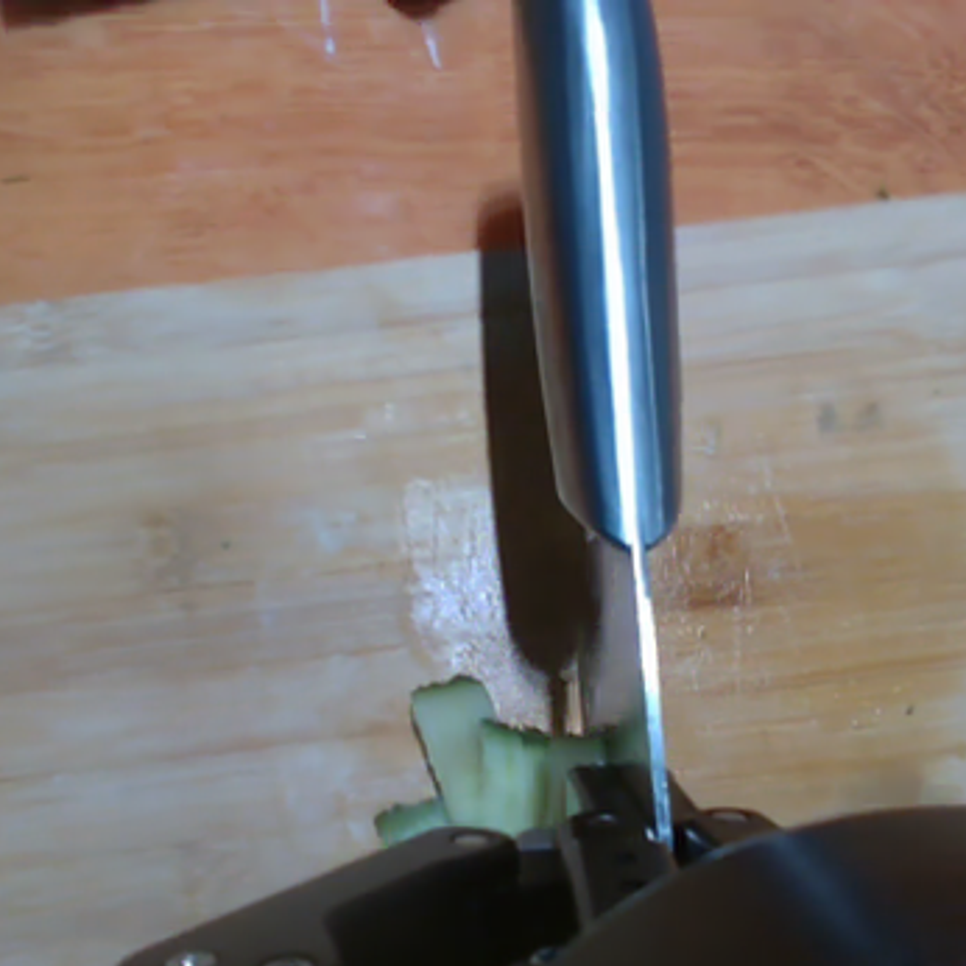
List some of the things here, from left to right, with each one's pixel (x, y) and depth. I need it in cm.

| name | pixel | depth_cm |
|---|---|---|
| green cucumber piece | [395, 825] | 28.3 |
| green cucumber piece | [448, 718] | 28.0 |
| green cucumber piece | [515, 780] | 26.6 |

